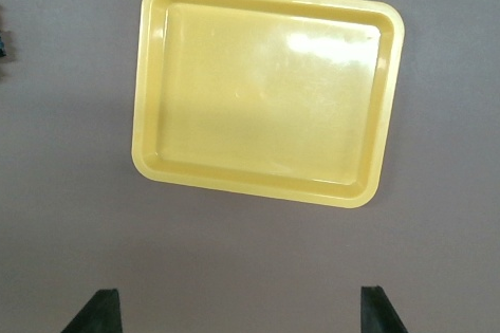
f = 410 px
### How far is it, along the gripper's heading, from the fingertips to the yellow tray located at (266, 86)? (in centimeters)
40 centimeters more.

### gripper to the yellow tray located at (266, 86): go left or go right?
Hmm, right.

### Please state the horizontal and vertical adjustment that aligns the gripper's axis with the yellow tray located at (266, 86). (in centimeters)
Move 1 centimeter to the right and 9 centimeters up.

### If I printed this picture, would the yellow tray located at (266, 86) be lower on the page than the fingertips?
No.

